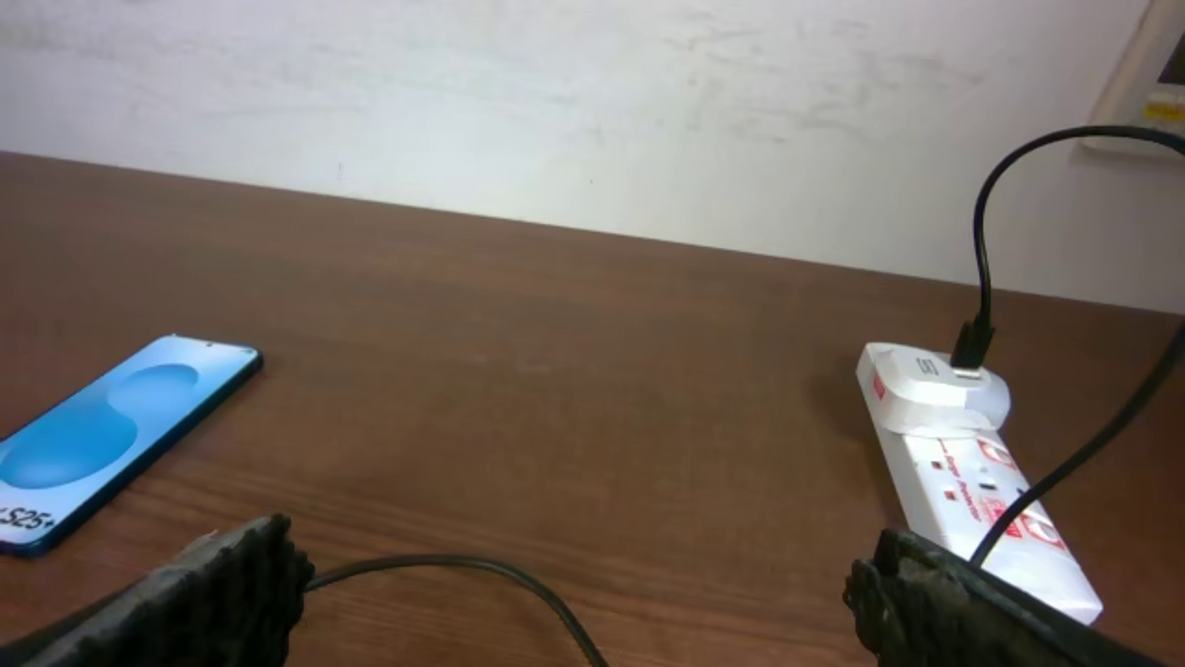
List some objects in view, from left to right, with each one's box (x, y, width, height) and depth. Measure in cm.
blue smartphone: [0, 335, 263, 221], 30.0 cm
black charging cable: [306, 554, 303, 113], 25.5 cm
white power strip: [857, 343, 245, 281], 30.8 cm
white charger plug: [867, 343, 144, 94], 33.1 cm
black charging cable: [950, 126, 235, 441], 33.3 cm

